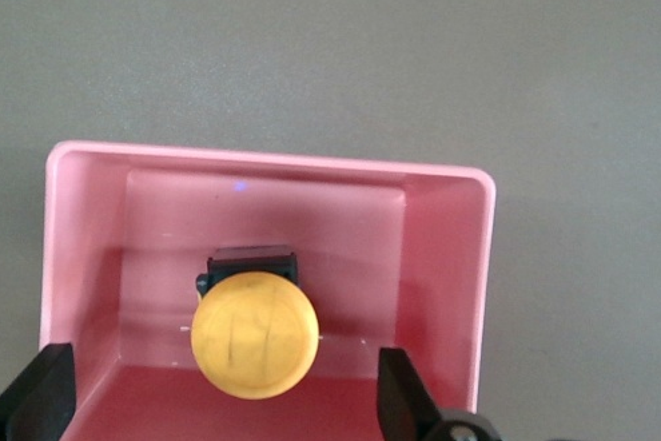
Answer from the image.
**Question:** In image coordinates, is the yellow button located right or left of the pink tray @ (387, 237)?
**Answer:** left

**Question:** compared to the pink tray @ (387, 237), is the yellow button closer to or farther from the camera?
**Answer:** closer

